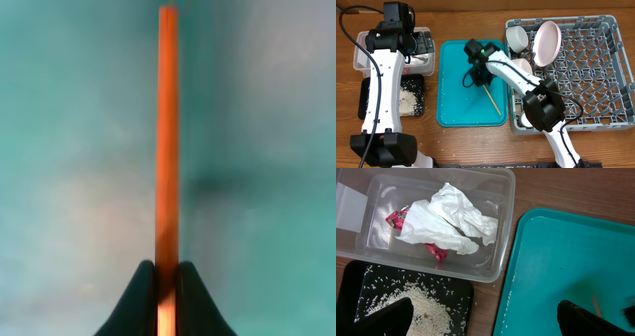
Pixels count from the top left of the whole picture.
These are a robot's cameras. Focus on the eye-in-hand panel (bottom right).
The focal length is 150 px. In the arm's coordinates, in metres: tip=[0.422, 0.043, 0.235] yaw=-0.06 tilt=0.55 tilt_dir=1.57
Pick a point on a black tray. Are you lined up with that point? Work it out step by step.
Black tray: at (355, 275)
Where the gripper would land: (487, 282)
Offset right in the image ≈ -0.297 m
Offset up in the image ≈ -0.001 m
Image right, in the arm's axes = (cos(yaw), sin(yaw)) = (cos(-0.06), sin(-0.06)) = (0.998, -0.060)
Image up, in the arm's axes = (-sin(yaw), cos(yaw)) = (0.060, 0.998)
Move = offset right · image right + offset up · image up = -0.297 · (0.998, -0.060) + (-0.001) · (0.060, 0.998) = (-0.296, 0.017) m
Goal = tip + move = (0.422, 0.043) + (-0.296, 0.017) = (0.126, 0.060) m
Length of the move = √((-0.296)² + 0.017²) = 0.296 m
Lined up (within 0.02 m)? 0.296 ≥ 0.02, so no
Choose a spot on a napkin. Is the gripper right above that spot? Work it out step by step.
Napkin: at (448, 219)
Where the gripper would land: (487, 282)
Offset right in the image ≈ -0.084 m
Offset up in the image ≈ 0.119 m
Image right, in the arm's axes = (cos(yaw), sin(yaw)) = (cos(-0.06), sin(-0.06)) = (0.998, -0.060)
Image up, in the arm's axes = (-sin(yaw), cos(yaw)) = (0.060, 0.998)
Move = offset right · image right + offset up · image up = -0.084 · (0.998, -0.060) + 0.119 · (0.060, 0.998) = (-0.077, 0.124) m
Goal = tip + move = (0.422, 0.043) + (-0.077, 0.124) = (0.345, 0.167) m
Length of the move = √((-0.077)² + 0.124²) = 0.146 m
Lined up (within 0.02 m)? 0.146 ≥ 0.02, so no
